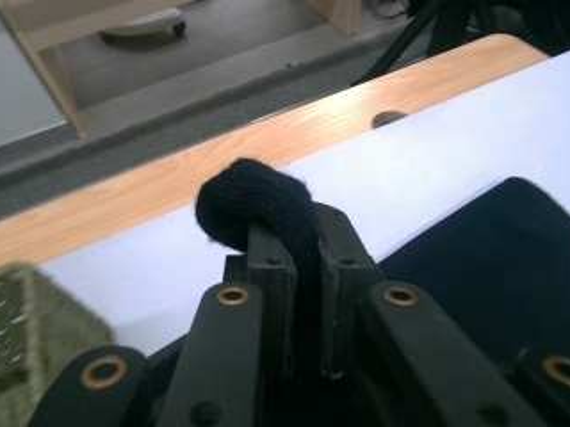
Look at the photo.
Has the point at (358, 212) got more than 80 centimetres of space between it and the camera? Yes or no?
No.

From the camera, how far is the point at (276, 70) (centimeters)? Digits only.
153.7

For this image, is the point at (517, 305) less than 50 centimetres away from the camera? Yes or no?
Yes.

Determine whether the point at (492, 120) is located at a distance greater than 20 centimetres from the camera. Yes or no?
Yes.

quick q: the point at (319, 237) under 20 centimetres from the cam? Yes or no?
Yes.

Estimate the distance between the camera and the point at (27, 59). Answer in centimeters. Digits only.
112.3

